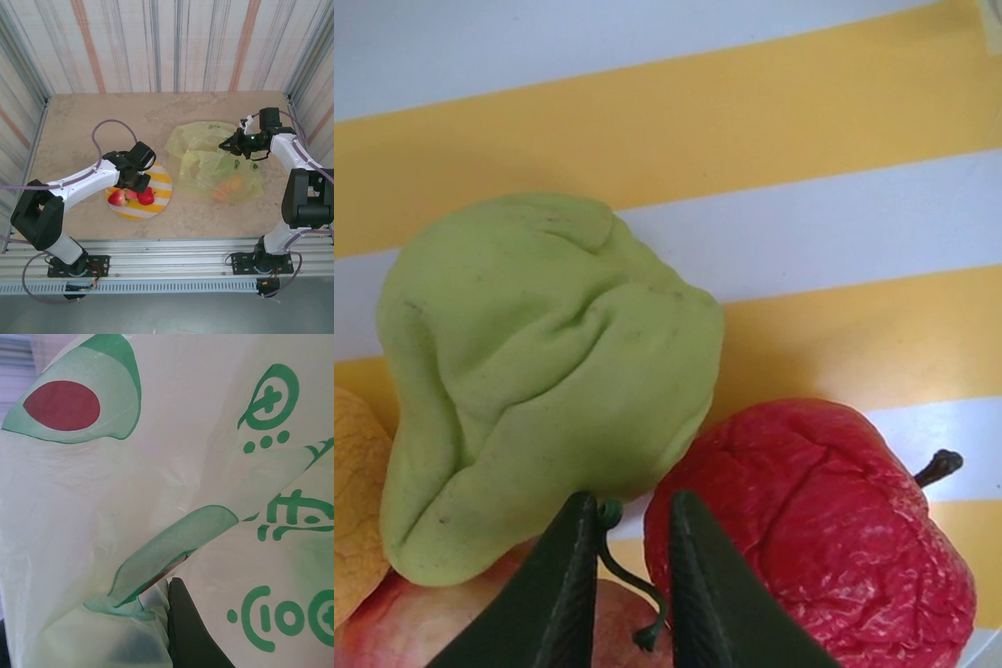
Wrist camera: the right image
Can you measure the surface at 879,563 to the red apple at pixel 813,531? Answer in a sentence. -> Going straight from the surface at 879,563 to the red apple at pixel 813,531 covers 1.2 cm.
Can you measure the surface at 904,596 to the surface at 420,451? Answer in a sentence. -> Going straight from the surface at 904,596 to the surface at 420,451 covers 9.4 cm.
Can you measure the wrinkled green fruit at pixel 535,404 to the surface at 559,588? Answer in a sentence. -> Going straight from the wrinkled green fruit at pixel 535,404 to the surface at 559,588 covers 3.6 cm.
Can you measure the surface at 605,447 to the surface at 351,534? Answer in a sentence. -> Going straight from the surface at 605,447 to the surface at 351,534 covers 6.6 cm.
I need to know if the wrinkled green fruit at pixel 535,404 is closer than 20 cm to the camera. Write 1 for yes and 0 for no. -> 1
Let me know whether the red apple at pixel 813,531 is farther from the camera than 14 cm. Write 1 for yes and 0 for no. -> 0
Depth reading at the surface at 559,588? Answer in a sentence. -> The z-distance from the camera to the surface at 559,588 is 6.5 cm.
Let me know the depth of the surface at 879,563. Answer in a sentence. -> The surface at 879,563 lies at roughly 9.6 cm from the camera.
